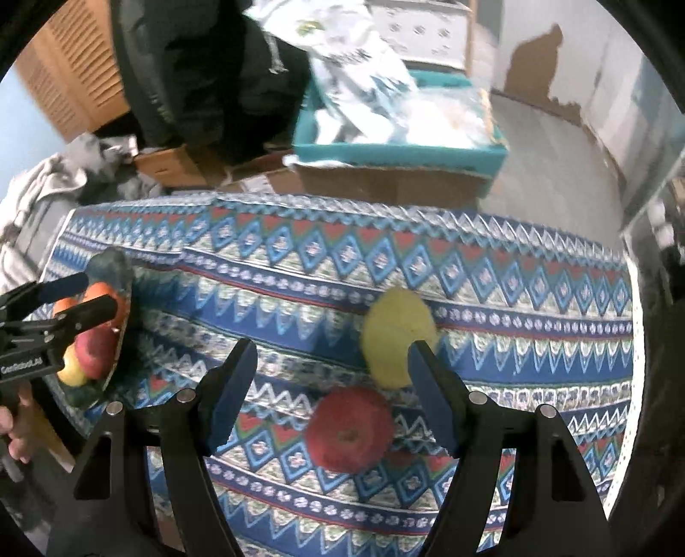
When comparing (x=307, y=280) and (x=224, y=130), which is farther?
(x=224, y=130)

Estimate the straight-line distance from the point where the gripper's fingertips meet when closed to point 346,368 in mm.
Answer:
114

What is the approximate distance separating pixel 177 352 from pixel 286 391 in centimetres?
12.1

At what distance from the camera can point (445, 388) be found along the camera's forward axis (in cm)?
7.9

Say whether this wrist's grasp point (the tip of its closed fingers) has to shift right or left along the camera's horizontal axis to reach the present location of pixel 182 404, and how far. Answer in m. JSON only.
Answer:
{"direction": "left", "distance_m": 0.048}

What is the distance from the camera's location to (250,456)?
7.88 inches

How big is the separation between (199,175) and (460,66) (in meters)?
0.854

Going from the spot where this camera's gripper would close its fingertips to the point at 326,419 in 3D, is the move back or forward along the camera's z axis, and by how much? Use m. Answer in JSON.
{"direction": "forward", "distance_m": 0.041}

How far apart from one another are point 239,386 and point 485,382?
0.731ft

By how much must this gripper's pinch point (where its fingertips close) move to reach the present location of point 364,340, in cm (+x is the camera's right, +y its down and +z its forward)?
(2.4, 1.2, 6.9)

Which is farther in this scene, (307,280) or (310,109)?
(310,109)

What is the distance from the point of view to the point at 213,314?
254 millimetres

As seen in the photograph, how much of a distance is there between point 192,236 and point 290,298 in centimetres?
14.1

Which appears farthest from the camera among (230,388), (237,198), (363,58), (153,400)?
(363,58)

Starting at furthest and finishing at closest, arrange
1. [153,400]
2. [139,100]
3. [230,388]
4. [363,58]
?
[139,100]
[363,58]
[153,400]
[230,388]

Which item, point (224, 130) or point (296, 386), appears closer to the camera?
point (296, 386)

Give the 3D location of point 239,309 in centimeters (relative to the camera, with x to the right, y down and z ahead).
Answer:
(-9.4, 3.3, 25.9)

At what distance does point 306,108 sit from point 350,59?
127 millimetres

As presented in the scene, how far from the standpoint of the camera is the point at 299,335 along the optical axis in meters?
0.248

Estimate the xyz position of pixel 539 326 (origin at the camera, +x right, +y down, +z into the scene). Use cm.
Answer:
(21.7, 5.2, 21.0)

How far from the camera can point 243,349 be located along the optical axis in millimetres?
102

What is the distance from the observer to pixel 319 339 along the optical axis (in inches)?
9.65

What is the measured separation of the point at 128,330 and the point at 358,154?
40.7cm

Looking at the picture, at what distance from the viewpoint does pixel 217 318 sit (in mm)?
253

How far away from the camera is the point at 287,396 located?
0.225 metres

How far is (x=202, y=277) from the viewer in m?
0.267

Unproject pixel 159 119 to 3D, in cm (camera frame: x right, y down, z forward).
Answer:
(-42.5, -38.9, 46.4)
